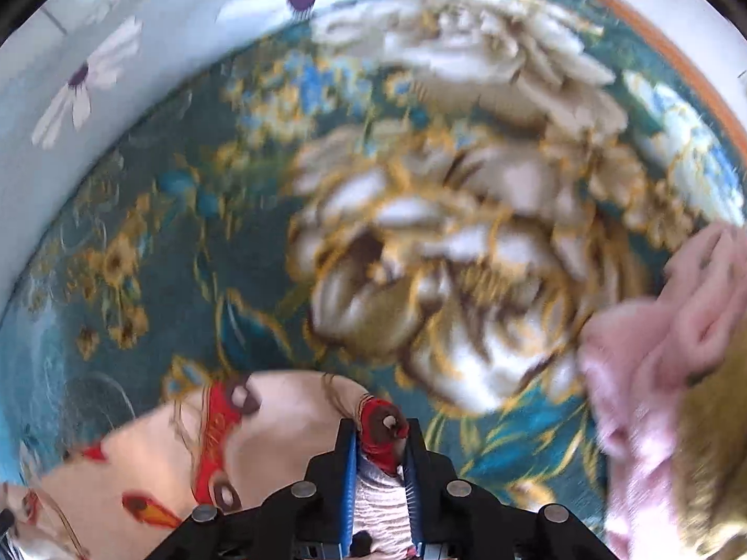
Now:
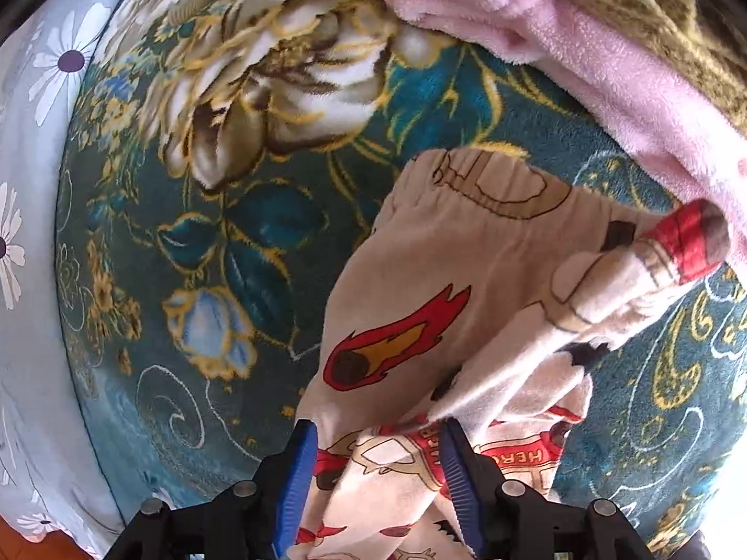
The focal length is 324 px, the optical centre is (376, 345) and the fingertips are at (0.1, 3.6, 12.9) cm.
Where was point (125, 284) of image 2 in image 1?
[147, 290]
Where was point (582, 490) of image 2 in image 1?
out of view
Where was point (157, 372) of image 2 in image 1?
[118, 395]
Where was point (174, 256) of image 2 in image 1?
[224, 338]
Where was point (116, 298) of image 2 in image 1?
[128, 288]
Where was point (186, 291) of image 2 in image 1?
[210, 379]
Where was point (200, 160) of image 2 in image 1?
[329, 292]
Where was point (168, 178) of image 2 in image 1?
[281, 264]
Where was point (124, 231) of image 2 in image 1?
[189, 241]
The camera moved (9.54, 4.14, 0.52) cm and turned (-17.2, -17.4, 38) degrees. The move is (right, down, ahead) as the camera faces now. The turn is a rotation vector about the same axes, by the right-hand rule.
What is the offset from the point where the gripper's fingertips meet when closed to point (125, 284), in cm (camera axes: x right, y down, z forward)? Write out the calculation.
Same point in image 1: (147, 290)
Lens distortion: too large to triangulate
Depth ≈ 19.1 cm
Right of the camera ≈ -19.5 cm
Down from the camera ≈ -4.7 cm
Offset = (right, down, depth) - fingertips = (-19.5, -4.7, 19.1) - (0.1, 3.6, 12.9) = (-19.6, -8.3, 6.2) cm
Between the fingers? no
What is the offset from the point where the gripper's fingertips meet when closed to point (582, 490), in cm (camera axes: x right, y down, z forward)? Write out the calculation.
Same point in image 1: out of view, so can't triangulate
Depth ≈ 16.5 cm
Right of the camera ≈ 13.5 cm
Down from the camera ≈ 9.6 cm
Offset = (right, down, depth) - fingertips = (13.5, 9.6, 16.5) - (0.1, 3.6, 12.9) = (13.4, 6.0, 3.6) cm
Between the fingers? no
